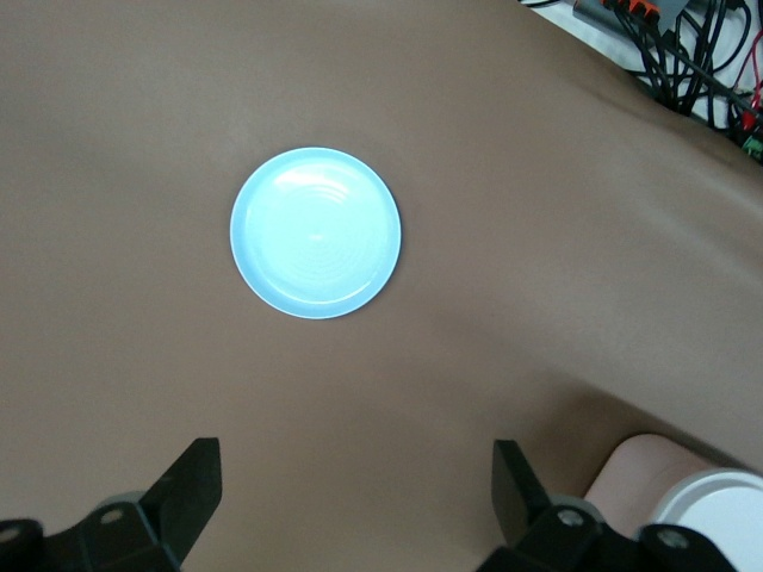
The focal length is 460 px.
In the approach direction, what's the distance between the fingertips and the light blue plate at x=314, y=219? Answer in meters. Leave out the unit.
0.358
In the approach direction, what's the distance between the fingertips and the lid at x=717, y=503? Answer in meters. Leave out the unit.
0.220
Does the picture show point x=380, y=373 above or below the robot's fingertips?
Above.
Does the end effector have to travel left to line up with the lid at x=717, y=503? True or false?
False.
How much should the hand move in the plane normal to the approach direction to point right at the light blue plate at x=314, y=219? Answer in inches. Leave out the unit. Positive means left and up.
2.7, 4.3
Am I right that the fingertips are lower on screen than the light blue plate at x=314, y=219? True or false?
True.
